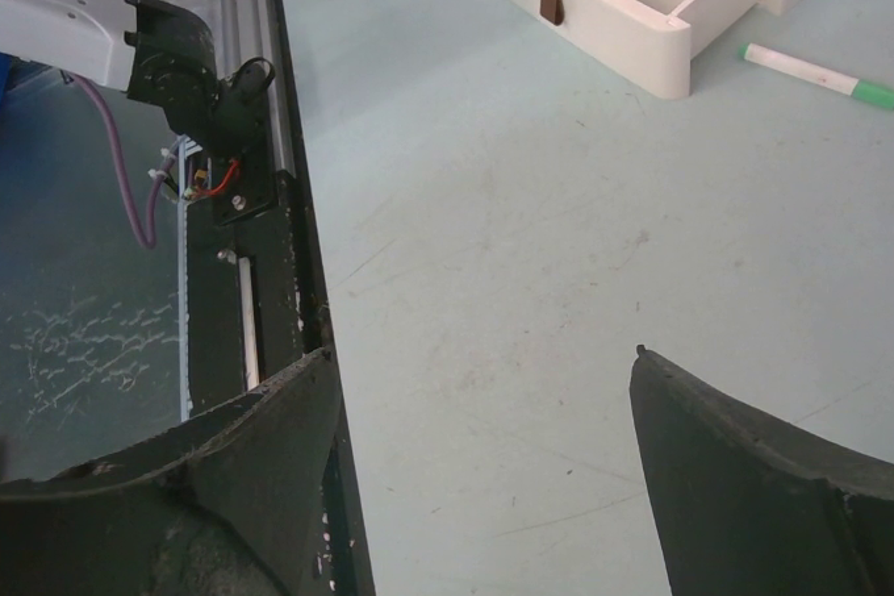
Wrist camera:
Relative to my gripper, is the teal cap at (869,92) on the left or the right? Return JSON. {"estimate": "right"}
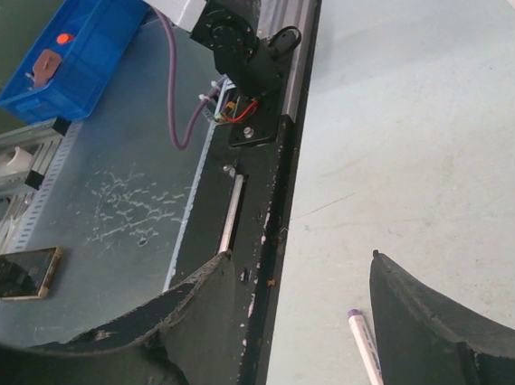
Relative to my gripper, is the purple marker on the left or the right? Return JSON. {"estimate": "right"}
